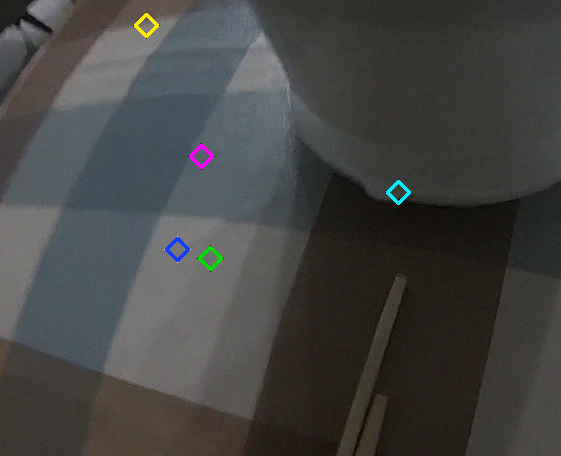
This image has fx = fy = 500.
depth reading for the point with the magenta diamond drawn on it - 20.1 centimeters.
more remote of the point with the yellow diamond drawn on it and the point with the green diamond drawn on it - The point with the yellow diamond drawn on it.
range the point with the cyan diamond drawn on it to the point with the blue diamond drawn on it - 8.4 centimeters.
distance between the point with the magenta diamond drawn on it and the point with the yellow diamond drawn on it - 13.3 centimeters.
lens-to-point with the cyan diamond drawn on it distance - 14.2 centimeters.
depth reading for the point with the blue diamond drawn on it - 18.2 centimeters.
